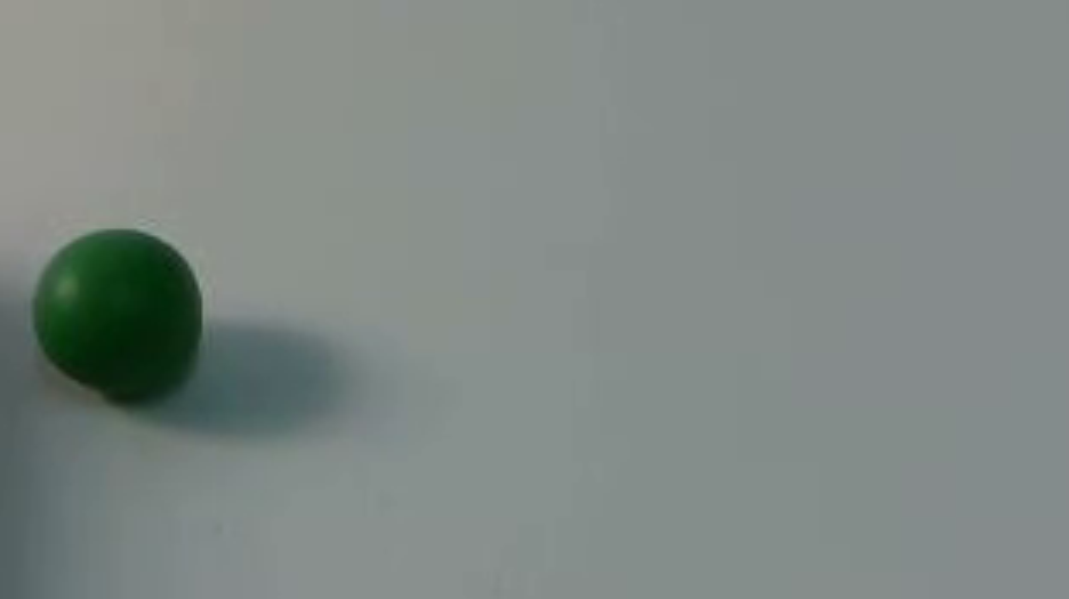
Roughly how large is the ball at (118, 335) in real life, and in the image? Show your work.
Real size ~ 4.5 cm
Opposite edges: (118, 231), (118, 402)
Apparent size = 402 - 231 = 171 px
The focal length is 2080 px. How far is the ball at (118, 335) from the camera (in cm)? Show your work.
Distance = focal length * real size / apparent size = 2080 * 4.5 / 171 = 54.7 cm
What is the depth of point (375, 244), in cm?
59.2
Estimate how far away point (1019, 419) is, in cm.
52.8
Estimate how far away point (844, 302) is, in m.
0.56
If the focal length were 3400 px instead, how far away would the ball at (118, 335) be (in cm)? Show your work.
Distance = focal length * real size / apparent size = 3400 * 4.5 / 171 = 89.5 cm
